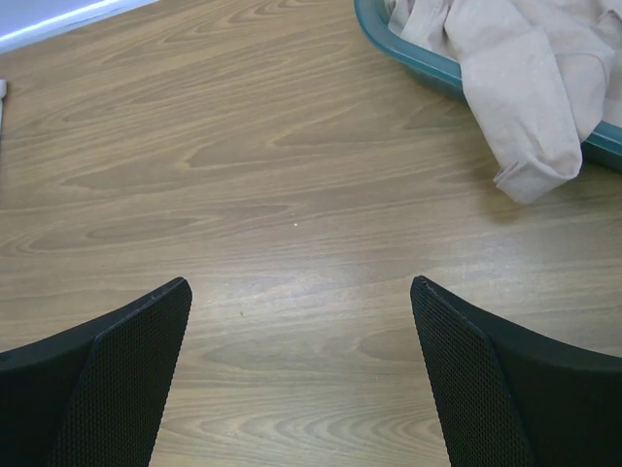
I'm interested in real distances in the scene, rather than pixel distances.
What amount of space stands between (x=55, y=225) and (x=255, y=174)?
0.28 metres

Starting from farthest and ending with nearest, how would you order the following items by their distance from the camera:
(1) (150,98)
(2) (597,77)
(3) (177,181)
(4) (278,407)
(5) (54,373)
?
(1) (150,98)
(3) (177,181)
(4) (278,407)
(2) (597,77)
(5) (54,373)

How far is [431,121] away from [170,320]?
312 mm

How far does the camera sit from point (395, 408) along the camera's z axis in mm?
322

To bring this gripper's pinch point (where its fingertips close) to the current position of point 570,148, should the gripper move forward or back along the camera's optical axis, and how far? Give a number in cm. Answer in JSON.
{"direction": "forward", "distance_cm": 8.7}

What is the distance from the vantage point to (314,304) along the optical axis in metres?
0.36

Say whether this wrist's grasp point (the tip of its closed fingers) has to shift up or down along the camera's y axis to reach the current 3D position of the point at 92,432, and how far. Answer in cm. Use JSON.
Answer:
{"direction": "down", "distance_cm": 2.5}

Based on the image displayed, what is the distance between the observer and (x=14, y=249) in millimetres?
492

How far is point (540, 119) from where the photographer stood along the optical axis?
0.24 m

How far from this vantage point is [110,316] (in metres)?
0.10

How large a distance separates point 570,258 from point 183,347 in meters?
0.37

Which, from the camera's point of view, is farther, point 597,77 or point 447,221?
point 447,221

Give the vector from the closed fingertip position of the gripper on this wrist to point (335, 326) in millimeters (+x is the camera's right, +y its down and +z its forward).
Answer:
(26, 63, 201)

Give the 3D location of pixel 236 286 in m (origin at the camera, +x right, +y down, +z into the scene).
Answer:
(-0.078, 0.052, 0.387)

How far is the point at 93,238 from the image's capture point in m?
0.46

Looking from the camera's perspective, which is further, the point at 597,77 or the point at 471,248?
the point at 471,248

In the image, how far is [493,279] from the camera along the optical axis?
31.8cm

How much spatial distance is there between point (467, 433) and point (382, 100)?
33.8 cm

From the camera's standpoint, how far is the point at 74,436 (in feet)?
0.26

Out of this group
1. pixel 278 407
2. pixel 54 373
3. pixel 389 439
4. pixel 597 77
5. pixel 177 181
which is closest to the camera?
pixel 54 373

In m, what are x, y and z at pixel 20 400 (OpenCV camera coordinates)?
(-0.050, 0.028, 0.065)

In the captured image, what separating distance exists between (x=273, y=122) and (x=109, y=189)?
22.3 cm

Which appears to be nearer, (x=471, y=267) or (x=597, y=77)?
(x=597, y=77)

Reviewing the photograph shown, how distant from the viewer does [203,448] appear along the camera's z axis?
36.6cm

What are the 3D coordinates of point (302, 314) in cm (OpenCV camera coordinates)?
(-1.0, 7.5, 36.1)

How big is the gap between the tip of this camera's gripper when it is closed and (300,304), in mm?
220

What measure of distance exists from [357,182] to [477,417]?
29.6 centimetres
